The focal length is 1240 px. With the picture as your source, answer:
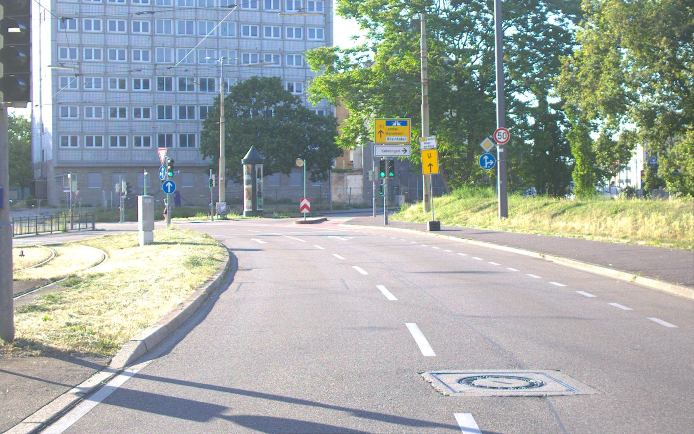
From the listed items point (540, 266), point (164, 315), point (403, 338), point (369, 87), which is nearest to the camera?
point (403, 338)

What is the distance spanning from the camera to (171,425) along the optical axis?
8363 mm

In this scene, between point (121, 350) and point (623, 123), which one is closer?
point (121, 350)

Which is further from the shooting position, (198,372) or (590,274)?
(590,274)

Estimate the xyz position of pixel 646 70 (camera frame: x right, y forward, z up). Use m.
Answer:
(11.25, 46.15, 5.27)

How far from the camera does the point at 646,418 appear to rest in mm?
8690

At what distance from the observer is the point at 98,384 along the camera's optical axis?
402 inches

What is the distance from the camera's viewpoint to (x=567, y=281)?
70.1 ft

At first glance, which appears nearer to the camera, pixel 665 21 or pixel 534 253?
pixel 534 253

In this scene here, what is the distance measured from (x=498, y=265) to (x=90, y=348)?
1596cm

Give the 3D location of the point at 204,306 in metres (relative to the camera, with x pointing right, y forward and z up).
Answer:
(-1.85, 16.34, -1.24)

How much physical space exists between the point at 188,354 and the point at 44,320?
12.2 ft

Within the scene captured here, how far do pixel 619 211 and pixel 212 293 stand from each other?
843 inches

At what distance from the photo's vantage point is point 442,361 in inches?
452

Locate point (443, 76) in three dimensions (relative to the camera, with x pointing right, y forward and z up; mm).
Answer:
(5980, 75006, 8162)

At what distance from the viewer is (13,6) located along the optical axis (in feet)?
37.9

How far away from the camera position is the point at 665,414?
8718mm

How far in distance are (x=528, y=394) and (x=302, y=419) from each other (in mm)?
2119

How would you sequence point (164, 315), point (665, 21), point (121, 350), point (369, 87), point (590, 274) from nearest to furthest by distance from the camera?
point (121, 350) → point (164, 315) → point (590, 274) → point (665, 21) → point (369, 87)

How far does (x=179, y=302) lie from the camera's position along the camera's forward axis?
16636 millimetres

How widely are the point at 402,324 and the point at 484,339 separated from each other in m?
1.63

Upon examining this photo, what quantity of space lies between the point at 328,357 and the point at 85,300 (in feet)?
22.5

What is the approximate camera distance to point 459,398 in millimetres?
9402
